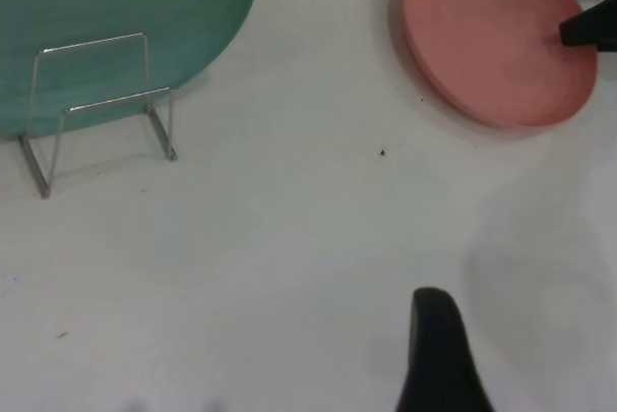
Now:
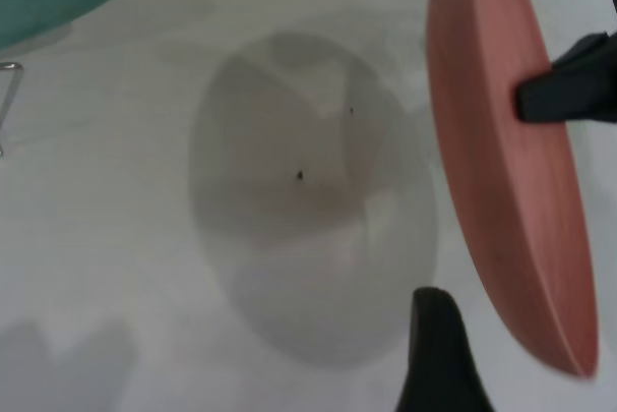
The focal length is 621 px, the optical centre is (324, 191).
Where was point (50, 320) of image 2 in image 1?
[218, 263]
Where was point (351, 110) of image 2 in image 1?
[421, 105]
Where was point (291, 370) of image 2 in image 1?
[391, 298]
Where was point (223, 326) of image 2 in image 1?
[334, 266]
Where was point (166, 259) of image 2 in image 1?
[288, 223]
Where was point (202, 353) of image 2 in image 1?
[321, 284]
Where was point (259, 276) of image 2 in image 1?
[358, 231]
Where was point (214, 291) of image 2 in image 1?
[325, 243]
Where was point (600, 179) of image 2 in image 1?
out of view
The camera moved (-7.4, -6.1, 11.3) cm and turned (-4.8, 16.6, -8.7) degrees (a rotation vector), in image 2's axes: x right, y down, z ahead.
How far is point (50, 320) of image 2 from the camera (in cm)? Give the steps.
Match in image 1: (218, 263)
Lens distortion: small
With the camera's turn undone = (218, 263) rotated by (4.8, -16.6, 8.7) degrees = (12, 182)
Shift in y = 182 - 320 = -138 px
Pixels from centre = 182 - 191 = -9 px
Depth = (focal length × move down - pixels from centre × move ahead) / shift = (621 × (-6.1) - (-9) × 11.3) / (-138) = (-3788.1 - (-101.7)) / (-138) = -3686.4 / (-138) = 26.7 cm
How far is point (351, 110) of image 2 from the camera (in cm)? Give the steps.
Match in image 1: (421, 105)
Lens distortion: small
With the camera's turn undone = (421, 105) rotated by (4.8, -16.6, 8.7) degrees = (257, 54)
Shift in x = 257 - 351 = -94 px
Pixels from centre = 257 - 324 = -67 px
Depth = (focal length × move right - pixels from centre × move ahead) / shift = (621 × (-7.4) - (-67) × 11.3) / (-94) = (-4595.4 - (-757.1)) / (-94) = -3838.3 / (-94) = 40.8 cm
